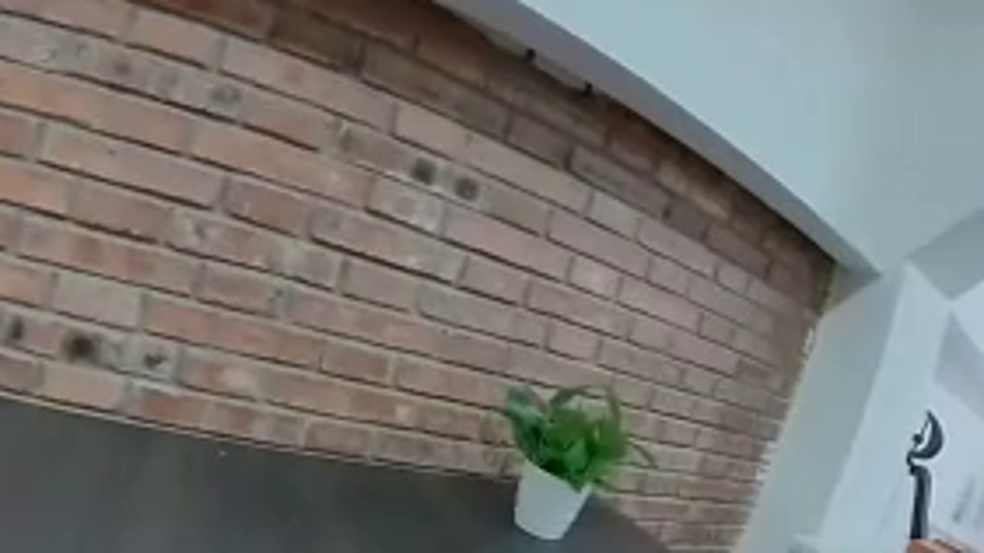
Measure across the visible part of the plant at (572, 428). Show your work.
Physical span ≈ 14.7 cm
Opposite edges: (556, 390), (596, 483)
Span in pixels = √((596 - 556)² + (483 - 390)²) = 101 px
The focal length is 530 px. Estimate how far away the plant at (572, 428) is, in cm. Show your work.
Distance from the camera = focal length × physical span / span in pixels = 530 × 14.7 / 101 = 77.1 cm
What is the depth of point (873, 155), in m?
0.94
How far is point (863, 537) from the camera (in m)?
1.21
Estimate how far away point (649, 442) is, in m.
1.05
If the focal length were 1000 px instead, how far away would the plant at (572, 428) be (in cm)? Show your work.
Distance from the camera = focal length × physical span / span in pixels = 1000 × 14.7 / 101 = 145.5 cm
